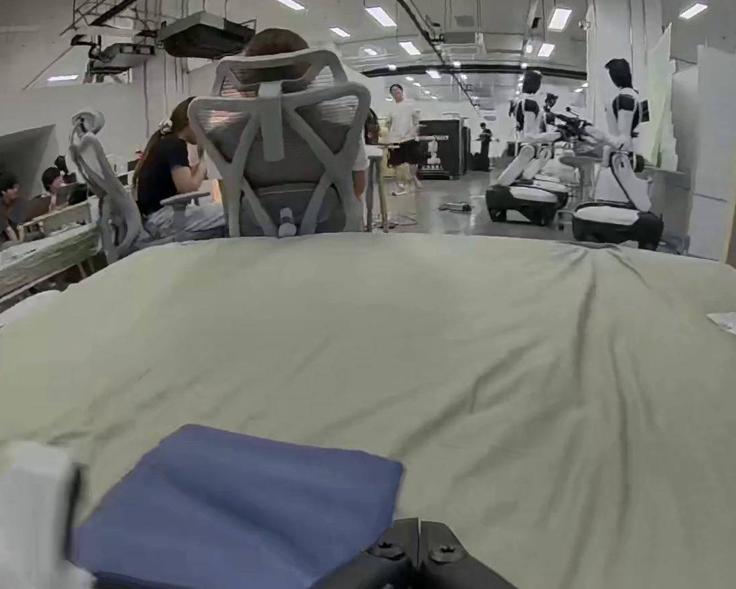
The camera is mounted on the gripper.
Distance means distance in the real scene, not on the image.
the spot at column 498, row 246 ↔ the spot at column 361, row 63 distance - 25 feet
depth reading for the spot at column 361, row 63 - 23 feet
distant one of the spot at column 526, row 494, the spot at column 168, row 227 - the spot at column 168, row 227
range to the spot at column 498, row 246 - 3 feet
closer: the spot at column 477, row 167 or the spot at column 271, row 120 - the spot at column 271, row 120
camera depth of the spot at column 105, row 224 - 5 feet
